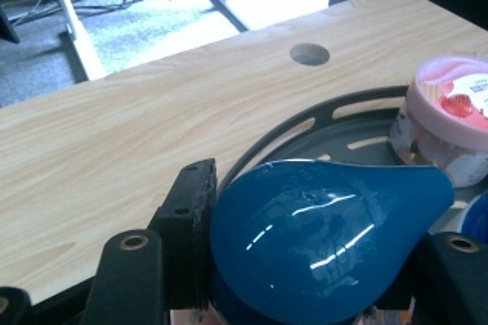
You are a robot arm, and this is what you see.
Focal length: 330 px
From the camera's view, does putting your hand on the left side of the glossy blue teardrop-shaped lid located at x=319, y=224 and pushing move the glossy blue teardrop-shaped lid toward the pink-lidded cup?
Yes
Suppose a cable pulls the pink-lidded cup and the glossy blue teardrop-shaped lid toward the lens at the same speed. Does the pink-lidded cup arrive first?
No
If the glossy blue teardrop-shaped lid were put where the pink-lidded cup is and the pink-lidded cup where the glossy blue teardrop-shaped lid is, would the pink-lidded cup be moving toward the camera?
Yes
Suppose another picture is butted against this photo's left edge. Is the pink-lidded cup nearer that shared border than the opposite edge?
No
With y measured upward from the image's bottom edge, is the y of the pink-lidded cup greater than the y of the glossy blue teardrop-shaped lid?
Yes
